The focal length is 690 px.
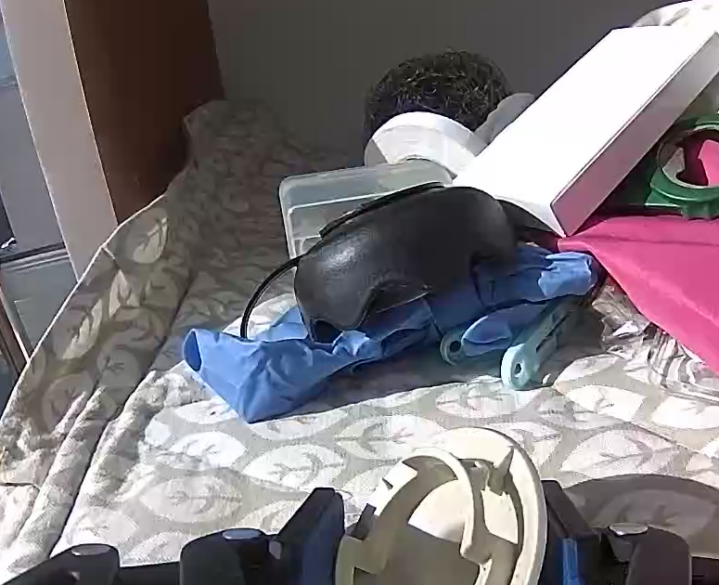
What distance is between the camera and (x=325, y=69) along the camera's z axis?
416 millimetres

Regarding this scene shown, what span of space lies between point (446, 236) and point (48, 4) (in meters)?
0.206

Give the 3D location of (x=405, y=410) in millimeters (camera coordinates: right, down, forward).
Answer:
(12, 30, 172)

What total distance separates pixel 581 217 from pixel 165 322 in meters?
0.139

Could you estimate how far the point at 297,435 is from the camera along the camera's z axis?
173 mm

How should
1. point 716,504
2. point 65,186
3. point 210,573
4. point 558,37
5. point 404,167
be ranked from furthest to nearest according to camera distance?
point 558,37
point 65,186
point 404,167
point 716,504
point 210,573

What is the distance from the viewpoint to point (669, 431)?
0.153 meters

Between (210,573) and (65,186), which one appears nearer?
(210,573)

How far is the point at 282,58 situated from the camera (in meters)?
0.413

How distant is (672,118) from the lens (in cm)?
18.6

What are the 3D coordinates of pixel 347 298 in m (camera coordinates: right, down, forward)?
(-0.003, 0.001, 0.167)

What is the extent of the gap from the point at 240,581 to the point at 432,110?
185 millimetres

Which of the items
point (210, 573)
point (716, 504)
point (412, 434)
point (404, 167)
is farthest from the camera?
point (404, 167)

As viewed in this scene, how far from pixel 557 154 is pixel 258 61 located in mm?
286

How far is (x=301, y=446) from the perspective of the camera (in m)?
0.170

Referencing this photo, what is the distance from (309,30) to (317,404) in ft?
0.976

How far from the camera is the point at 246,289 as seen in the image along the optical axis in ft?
0.785

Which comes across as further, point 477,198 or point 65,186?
point 65,186

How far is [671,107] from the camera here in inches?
7.25

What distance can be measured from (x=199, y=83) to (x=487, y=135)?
22.6 centimetres

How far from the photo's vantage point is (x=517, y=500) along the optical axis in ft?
0.379

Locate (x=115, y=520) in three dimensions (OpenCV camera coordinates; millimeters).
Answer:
(-66, 58, 165)

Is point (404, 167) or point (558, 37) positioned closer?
point (404, 167)
